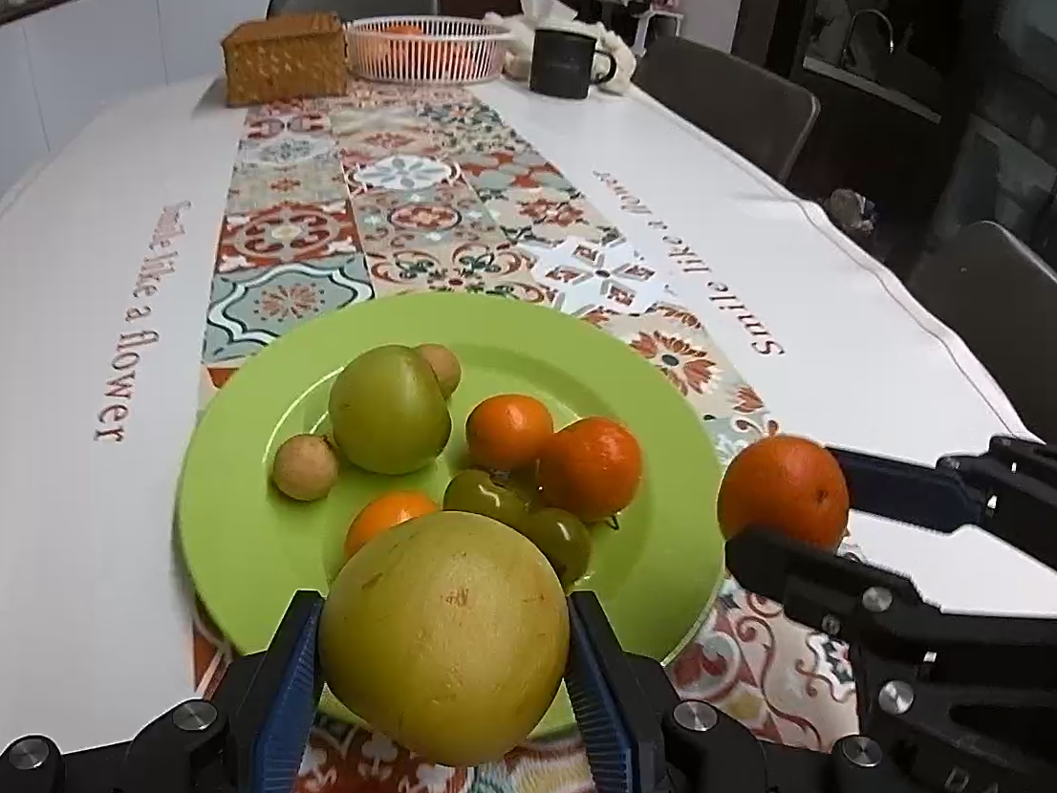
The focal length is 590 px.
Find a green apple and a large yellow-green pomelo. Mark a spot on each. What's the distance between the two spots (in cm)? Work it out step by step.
Green apple: at (388, 407), depth ~ 21.1 cm
Large yellow-green pomelo: at (442, 634), depth ~ 8.9 cm
Gap in the image plane ~ 5.0 cm
Depth gap = 21.1 - 8.9 = 12.2 cm
Straight-line distance = sqrt(gap in the image plane**2 + depth gap**2) = sqrt(5.0**2 + 12.2**2) = 13.2 cm
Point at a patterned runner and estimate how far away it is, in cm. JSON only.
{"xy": [412, 188], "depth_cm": 43.8}
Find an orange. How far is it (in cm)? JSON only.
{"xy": [783, 490], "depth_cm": 13.2}
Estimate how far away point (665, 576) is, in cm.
20.0
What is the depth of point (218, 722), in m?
0.073
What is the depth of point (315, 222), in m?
0.396
